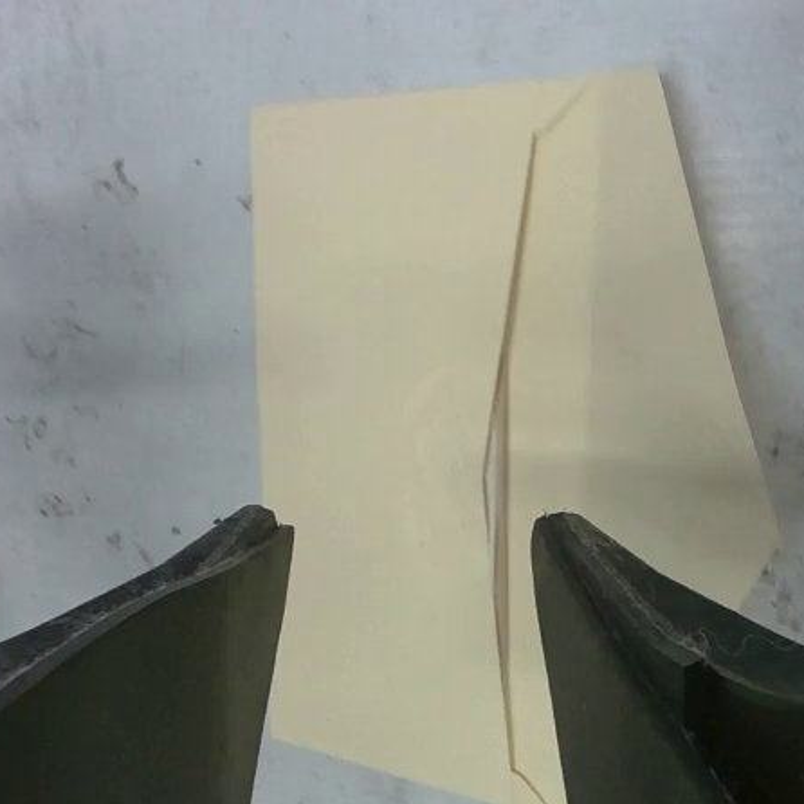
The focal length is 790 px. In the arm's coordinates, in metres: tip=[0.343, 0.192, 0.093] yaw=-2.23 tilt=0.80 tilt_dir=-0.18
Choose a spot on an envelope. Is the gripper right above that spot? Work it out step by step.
Envelope: pixel (498, 383)
Going straight down, the gripper lands at: (540, 446)
Offset right in the picture ≈ -0.013 m
Offset up in the picture ≈ 0.018 m
Picture right, in the arm's axes = (cos(yaw), sin(yaw)) = (cos(-2.23), sin(-2.23)) = (-0.612, -0.790)
Picture up, in the arm's axes = (-sin(yaw), cos(yaw)) = (0.790, -0.612)
Move = offset right × picture right + offset up × picture up = -0.013 × (-0.612, -0.790) + 0.018 × (0.790, -0.612) = (0.022, -0.001) m
Target = tip + move = (0.343, 0.192) + (0.022, -0.001) = (0.365, 0.191) m
Distance to move = √(0.022² + (-0.001)²) = 0.022 m
Lined up (within 0.02 m)? 0.022 ≥ 0.02, so no
